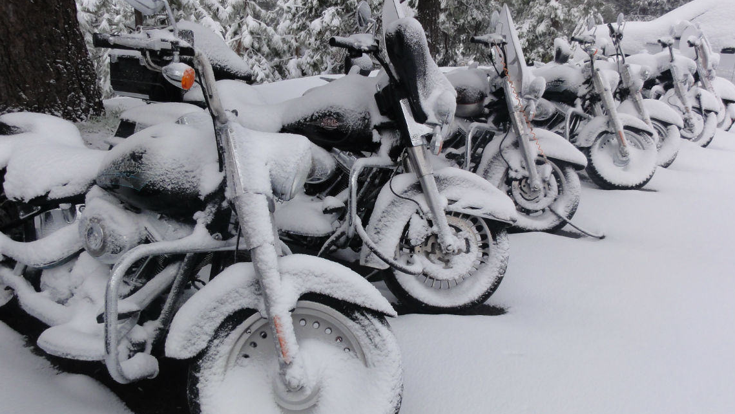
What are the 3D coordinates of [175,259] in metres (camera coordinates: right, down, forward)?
(-0.80, 0.22, 2.06)

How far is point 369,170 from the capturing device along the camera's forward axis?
288 centimetres

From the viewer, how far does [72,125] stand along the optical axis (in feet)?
9.13

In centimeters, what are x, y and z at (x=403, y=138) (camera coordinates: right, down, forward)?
(19, -37, 264)

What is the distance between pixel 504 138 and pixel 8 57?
4.03 m

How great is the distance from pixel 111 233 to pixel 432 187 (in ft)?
4.94

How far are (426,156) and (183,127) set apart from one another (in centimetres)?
122

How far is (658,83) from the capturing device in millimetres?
7054

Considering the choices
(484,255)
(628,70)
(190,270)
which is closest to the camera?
(190,270)

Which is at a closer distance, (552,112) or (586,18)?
(552,112)

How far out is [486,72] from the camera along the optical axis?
4203 mm

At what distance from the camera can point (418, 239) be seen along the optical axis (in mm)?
2724

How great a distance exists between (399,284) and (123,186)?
4.97ft

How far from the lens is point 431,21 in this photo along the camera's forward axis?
8879mm

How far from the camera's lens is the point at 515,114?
141 inches

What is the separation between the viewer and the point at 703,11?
35.4 feet

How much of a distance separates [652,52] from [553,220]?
870 centimetres

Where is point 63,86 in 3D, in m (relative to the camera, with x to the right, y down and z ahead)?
(-2.60, -1.03, 4.24)

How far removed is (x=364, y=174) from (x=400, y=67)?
669mm

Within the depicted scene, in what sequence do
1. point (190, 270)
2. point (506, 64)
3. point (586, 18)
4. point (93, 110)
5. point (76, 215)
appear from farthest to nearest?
point (586, 18), point (93, 110), point (506, 64), point (76, 215), point (190, 270)

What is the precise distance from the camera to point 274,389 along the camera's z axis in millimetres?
1756

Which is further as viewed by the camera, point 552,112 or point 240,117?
point 552,112

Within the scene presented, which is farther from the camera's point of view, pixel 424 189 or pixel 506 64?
pixel 506 64
